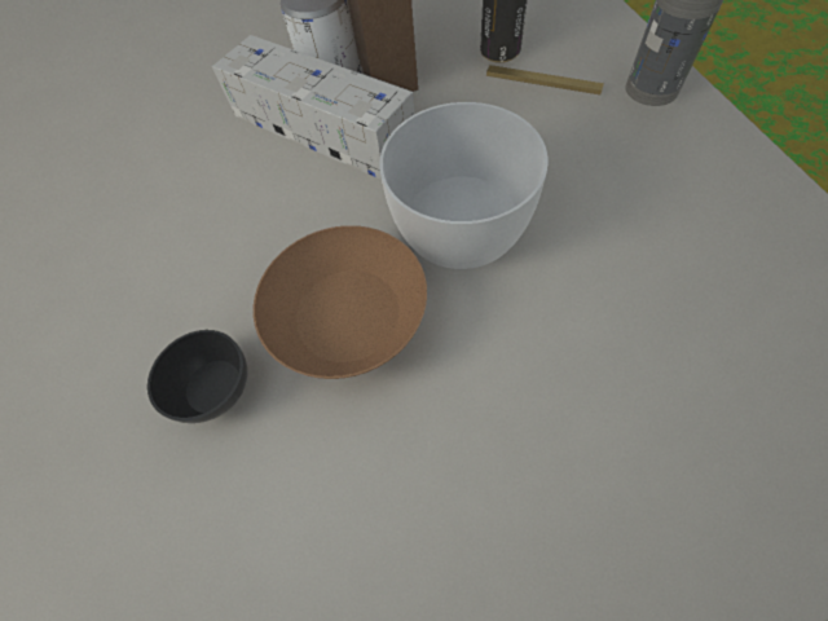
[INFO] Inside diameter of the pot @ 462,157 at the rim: 5.6 inches
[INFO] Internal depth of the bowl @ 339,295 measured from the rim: 1.4 inches
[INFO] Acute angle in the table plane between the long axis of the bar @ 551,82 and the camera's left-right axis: 21 degrees
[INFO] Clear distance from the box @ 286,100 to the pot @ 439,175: 1.1 inches
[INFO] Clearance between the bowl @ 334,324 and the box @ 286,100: 3.8 inches
